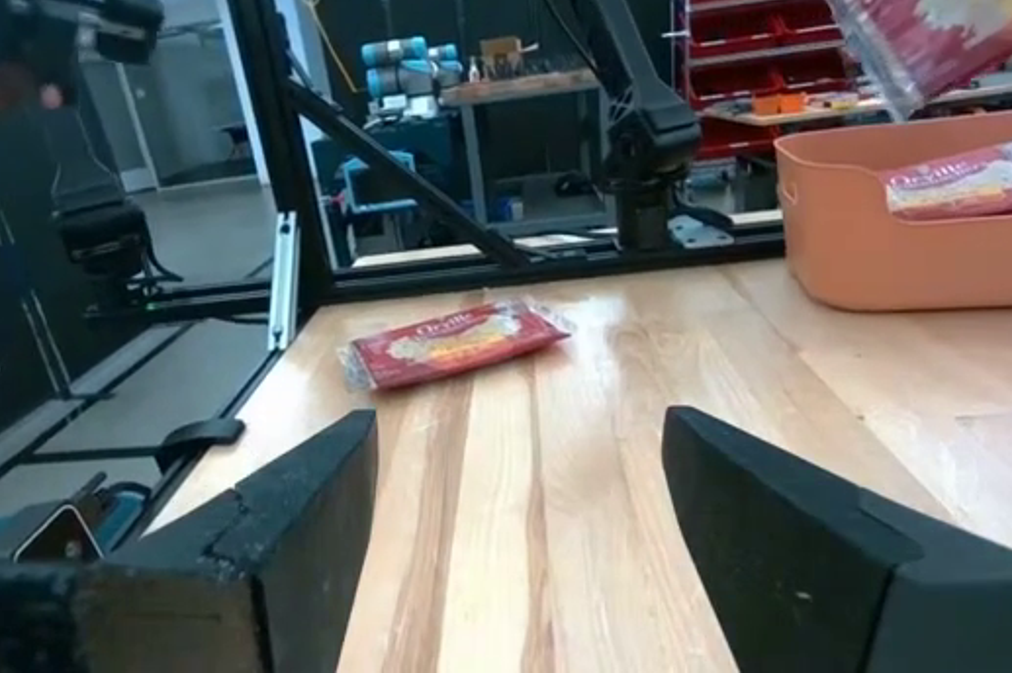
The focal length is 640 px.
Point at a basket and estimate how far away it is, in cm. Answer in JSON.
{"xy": [874, 263], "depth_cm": 46.0}
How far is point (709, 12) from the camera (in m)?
3.55
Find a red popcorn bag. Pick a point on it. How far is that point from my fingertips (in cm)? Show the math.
Where the fingertips would meet: at (518, 432), depth ≈ 10.9 cm
Red popcorn bag: at (460, 341), depth ≈ 50.6 cm
Ahead = object depth − fingertip depth = 50.6 − 10.9 = 39.7 cm
Right of the fingertips ≈ -0.7 cm
Down from the fingertips ≈ -0.5 cm
Total distance = √(ahead² + right² + down²) = √(39.7² + (-0.7)² + (-0.5)²) = 39.7 cm
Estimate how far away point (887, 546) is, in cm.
6.0
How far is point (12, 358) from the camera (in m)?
2.38
